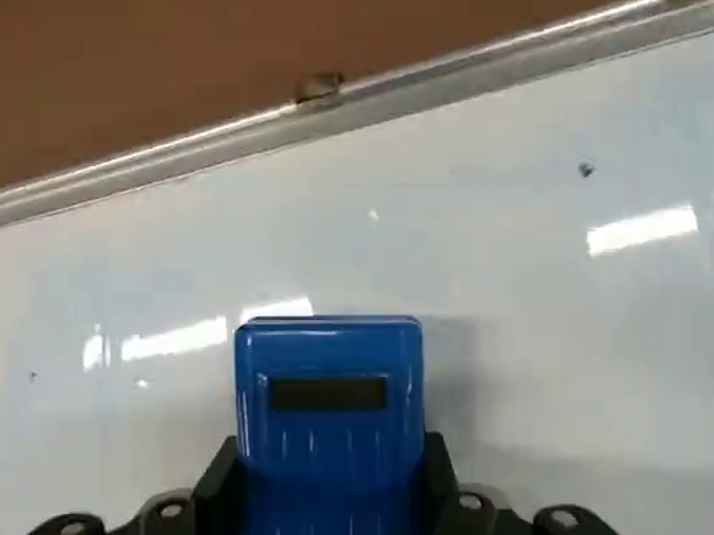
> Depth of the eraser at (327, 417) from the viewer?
approx. 129 mm
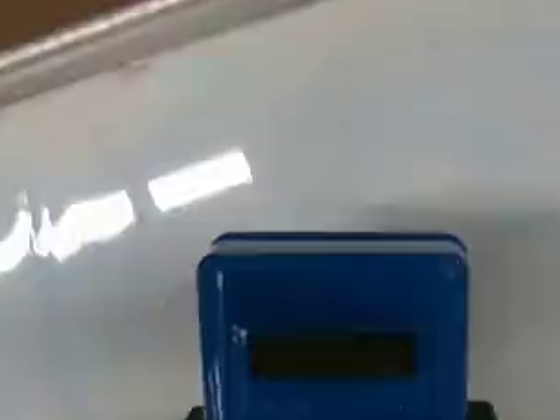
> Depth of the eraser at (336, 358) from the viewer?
approx. 128 mm
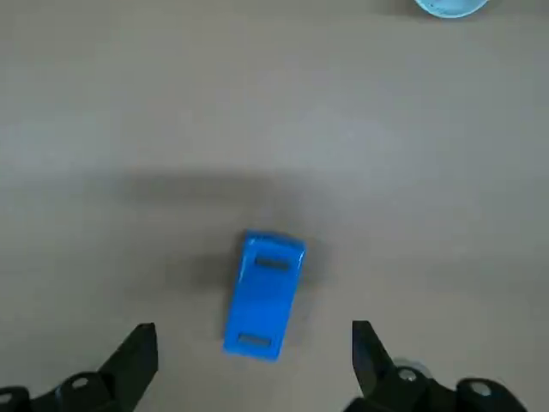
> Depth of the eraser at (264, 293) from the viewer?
approx. 289 mm
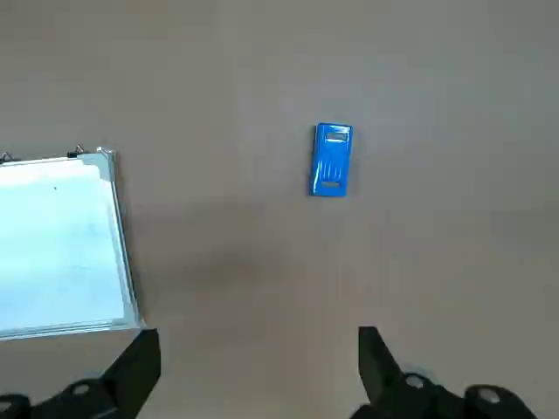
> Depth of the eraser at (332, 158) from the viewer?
approx. 509 mm
